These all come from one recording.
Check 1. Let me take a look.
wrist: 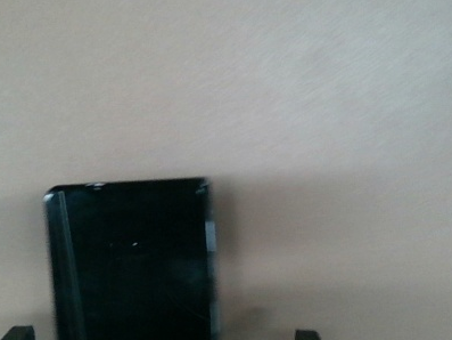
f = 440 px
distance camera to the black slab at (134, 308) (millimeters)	173
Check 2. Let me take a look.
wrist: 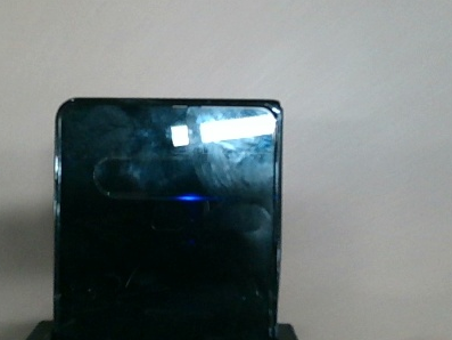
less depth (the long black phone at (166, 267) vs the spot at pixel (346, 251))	long black phone at (166, 267)
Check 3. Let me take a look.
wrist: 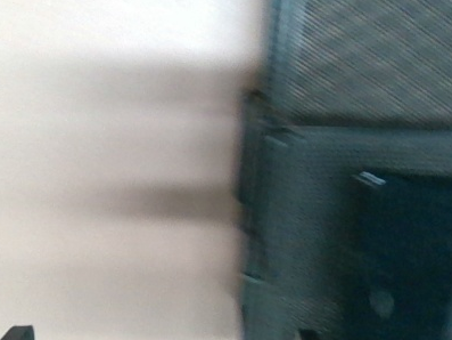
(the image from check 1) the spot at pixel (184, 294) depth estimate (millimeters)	171
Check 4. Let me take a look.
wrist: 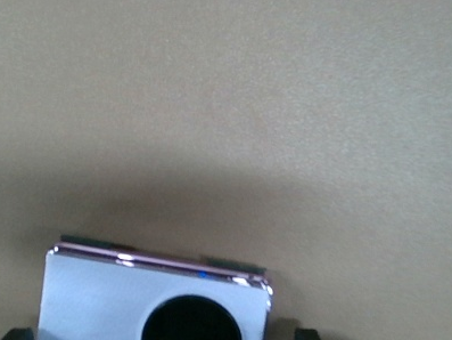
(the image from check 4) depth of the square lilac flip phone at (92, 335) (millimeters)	138
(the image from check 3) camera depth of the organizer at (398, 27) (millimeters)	342
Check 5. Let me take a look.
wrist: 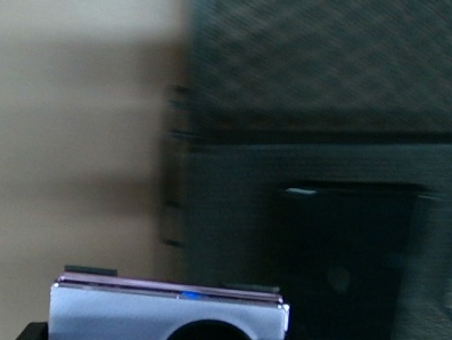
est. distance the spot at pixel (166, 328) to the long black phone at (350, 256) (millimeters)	129
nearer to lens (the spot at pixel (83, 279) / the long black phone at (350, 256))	spot at pixel (83, 279)
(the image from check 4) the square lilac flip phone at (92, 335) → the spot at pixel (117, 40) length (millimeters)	100
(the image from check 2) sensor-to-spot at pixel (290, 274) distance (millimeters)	203
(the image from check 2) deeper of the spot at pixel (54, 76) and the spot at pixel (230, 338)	spot at pixel (54, 76)
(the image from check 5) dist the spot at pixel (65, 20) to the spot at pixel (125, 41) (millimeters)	42
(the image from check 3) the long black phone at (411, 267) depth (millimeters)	251
